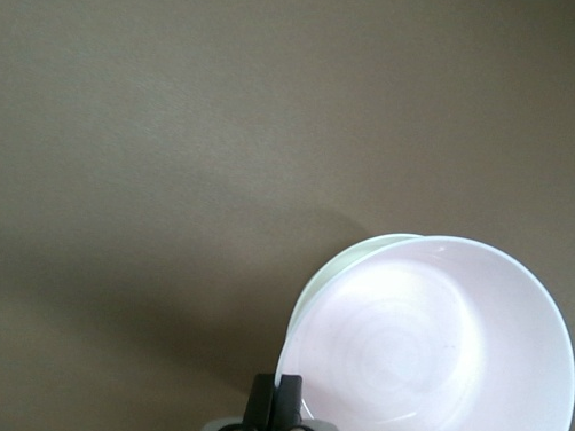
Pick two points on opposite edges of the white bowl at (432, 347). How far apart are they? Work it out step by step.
True size ≈ 10.5 cm
Edges: (300, 304), (573, 402)
Size in the image = √((573 − 300)² + (402 − 304)²) = 290 px
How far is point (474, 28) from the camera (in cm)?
27.7
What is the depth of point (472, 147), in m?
0.28
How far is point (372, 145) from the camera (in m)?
0.27
